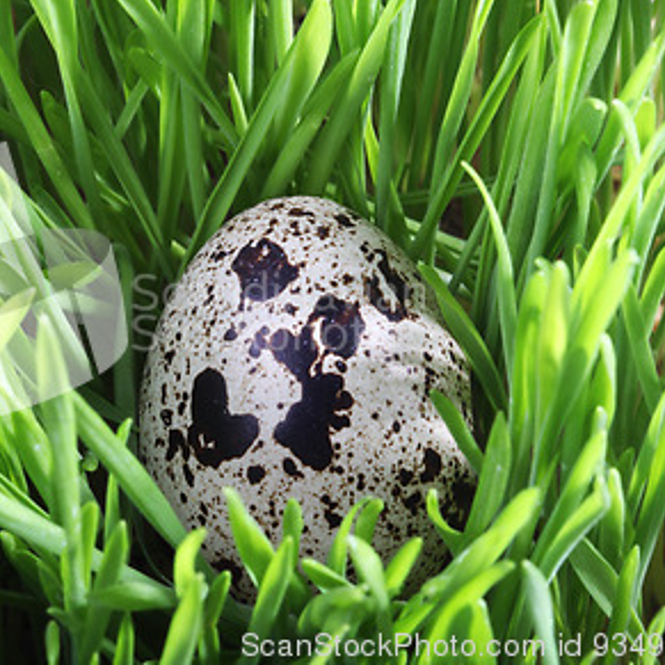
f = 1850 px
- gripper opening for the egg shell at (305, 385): 0.024 m
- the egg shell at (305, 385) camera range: 0.136 m
